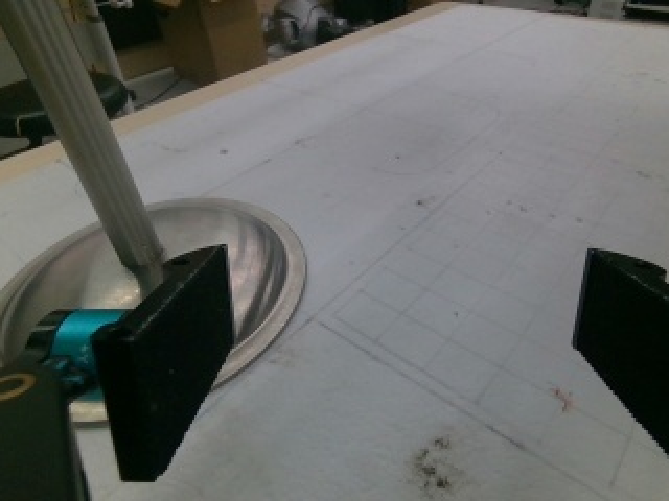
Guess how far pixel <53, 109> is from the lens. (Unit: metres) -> 0.164
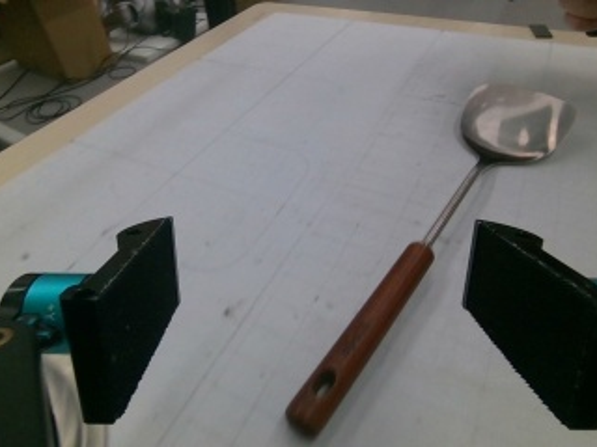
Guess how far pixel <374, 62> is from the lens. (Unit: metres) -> 0.473
